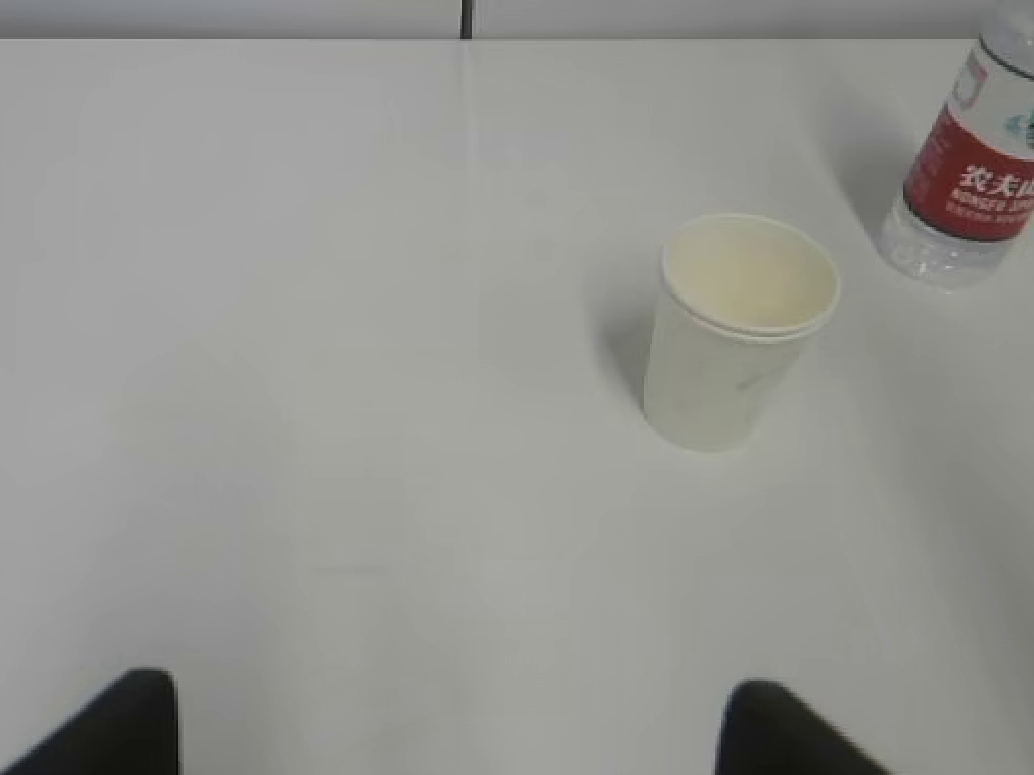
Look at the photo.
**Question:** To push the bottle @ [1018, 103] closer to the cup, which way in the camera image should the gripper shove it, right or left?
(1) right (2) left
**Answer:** 2

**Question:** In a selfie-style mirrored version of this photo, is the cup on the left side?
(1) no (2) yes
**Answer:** 2

